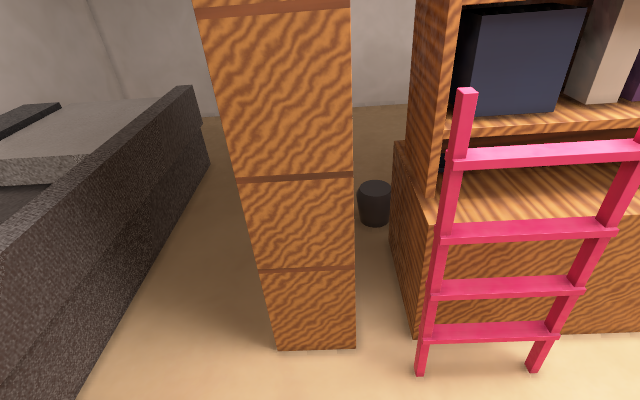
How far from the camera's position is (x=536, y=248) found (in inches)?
42.90

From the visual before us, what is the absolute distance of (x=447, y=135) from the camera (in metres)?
0.95

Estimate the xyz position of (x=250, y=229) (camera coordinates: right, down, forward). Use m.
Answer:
(-0.209, 0.089, 1.015)

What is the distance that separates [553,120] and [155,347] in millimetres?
1663

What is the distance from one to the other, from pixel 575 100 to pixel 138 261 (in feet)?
6.39

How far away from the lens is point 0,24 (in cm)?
230.8

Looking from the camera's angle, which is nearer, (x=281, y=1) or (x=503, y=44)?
(x=281, y=1)

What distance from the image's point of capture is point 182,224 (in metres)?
2.14

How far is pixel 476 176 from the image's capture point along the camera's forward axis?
4.092 ft

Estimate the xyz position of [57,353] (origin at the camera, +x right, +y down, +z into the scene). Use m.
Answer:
(-0.936, 0.547, 1.205)

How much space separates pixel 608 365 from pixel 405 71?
2.97 metres

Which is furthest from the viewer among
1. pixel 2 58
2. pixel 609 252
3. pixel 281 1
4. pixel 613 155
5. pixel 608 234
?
pixel 2 58

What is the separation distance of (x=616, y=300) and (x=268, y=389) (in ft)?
4.31

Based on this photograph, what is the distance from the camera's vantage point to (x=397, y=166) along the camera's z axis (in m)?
1.49

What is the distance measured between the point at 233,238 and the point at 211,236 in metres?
0.14

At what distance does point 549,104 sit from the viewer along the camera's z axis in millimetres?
946

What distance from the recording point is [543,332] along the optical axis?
1100mm

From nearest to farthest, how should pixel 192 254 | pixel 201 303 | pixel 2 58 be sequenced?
pixel 201 303 < pixel 192 254 < pixel 2 58

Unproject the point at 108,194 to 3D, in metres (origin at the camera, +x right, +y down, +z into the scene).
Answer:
(-0.925, -0.024, 1.477)

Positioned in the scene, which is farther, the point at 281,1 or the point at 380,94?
the point at 380,94

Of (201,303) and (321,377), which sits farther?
(201,303)

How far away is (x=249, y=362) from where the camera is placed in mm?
1346

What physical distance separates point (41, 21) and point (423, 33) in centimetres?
312.0
